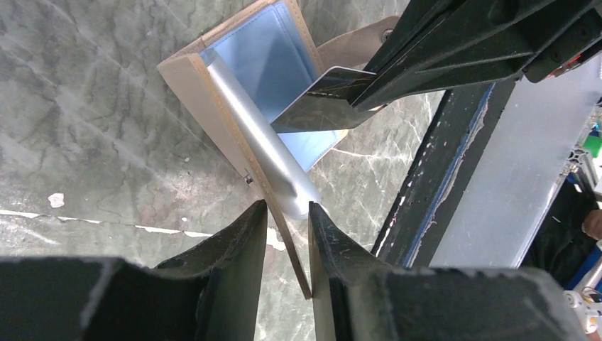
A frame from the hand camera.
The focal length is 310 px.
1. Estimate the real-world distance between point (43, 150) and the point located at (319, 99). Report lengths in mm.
123 millimeters
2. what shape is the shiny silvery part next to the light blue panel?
it's long and rounded, like a cylinder.
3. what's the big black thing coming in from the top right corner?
it's part of a black robot gripper, with a flat dark blade-like tip.
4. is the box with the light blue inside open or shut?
it's open
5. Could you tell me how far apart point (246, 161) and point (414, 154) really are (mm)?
203 millimeters
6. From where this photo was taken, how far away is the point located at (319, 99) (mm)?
146 millimeters
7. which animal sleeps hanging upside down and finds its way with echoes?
a bat
